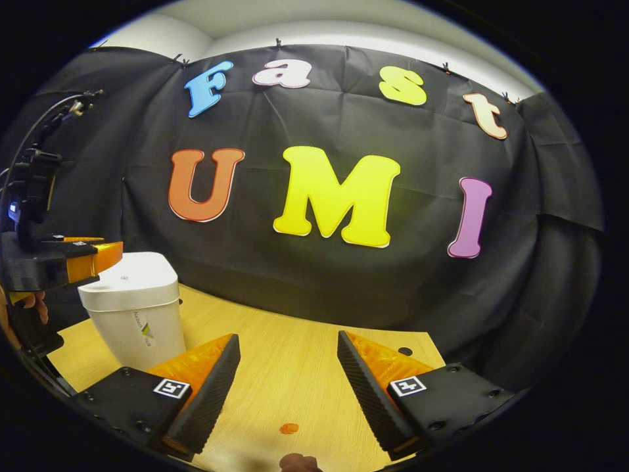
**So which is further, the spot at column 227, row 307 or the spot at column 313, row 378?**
The spot at column 227, row 307 is farther.

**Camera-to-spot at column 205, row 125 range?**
The spot at column 205, row 125 sits about 654 millimeters away.

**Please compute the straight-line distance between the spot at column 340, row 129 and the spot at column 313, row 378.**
About 830 millimeters.

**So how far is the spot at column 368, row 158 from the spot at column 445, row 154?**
My estimate is 298 millimeters.

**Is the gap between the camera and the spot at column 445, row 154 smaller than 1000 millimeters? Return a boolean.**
true

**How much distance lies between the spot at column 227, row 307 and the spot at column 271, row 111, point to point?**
approx 831 millimeters

